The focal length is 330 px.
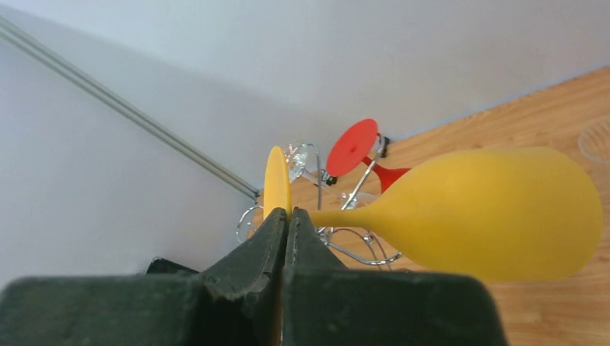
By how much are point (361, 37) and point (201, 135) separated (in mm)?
576

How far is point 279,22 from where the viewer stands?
643 millimetres

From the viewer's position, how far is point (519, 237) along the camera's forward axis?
16.3 centimetres

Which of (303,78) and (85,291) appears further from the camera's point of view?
(303,78)

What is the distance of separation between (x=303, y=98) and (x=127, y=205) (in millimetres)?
561

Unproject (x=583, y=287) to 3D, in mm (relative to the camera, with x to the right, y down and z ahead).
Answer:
(361, 149, 435)

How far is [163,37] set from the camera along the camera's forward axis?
28.61 inches

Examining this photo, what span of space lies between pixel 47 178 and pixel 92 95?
25.6cm

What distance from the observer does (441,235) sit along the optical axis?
6.52 inches

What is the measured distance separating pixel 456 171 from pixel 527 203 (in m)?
0.036

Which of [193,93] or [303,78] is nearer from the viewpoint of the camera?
[303,78]

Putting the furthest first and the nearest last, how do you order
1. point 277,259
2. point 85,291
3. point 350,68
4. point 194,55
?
point 194,55
point 350,68
point 277,259
point 85,291

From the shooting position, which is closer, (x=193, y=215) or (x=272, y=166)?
(x=272, y=166)

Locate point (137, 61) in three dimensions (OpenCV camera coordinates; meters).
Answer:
(-0.410, -0.273, 0.805)

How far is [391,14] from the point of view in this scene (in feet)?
1.921

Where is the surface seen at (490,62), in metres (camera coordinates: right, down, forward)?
(0.342, -0.203, 0.620)

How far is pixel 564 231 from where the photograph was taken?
6.57 inches

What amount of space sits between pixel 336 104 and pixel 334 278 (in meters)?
0.774

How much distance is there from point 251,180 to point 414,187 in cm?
100.2

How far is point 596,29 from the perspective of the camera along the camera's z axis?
0.536m

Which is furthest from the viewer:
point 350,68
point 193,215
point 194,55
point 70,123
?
point 193,215

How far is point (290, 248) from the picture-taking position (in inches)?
3.79

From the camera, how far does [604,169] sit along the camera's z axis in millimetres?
491
